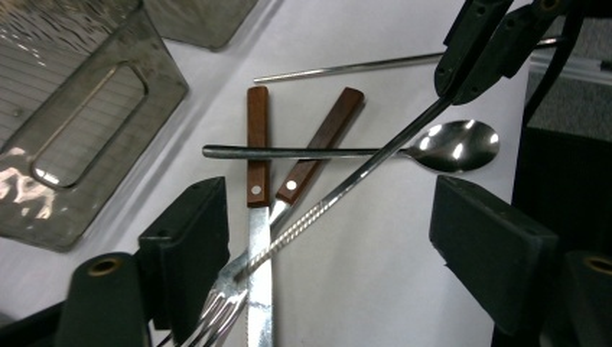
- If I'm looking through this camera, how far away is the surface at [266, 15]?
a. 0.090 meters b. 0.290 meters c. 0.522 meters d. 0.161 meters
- b.
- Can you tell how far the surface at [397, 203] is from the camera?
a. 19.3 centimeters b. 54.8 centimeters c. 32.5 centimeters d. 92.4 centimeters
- a.
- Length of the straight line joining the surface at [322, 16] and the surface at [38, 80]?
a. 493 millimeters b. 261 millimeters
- b.
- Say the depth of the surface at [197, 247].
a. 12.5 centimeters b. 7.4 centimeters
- b.
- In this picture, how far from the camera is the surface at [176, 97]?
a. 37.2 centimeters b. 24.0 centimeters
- b.
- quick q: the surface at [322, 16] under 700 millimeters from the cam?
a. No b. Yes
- b.
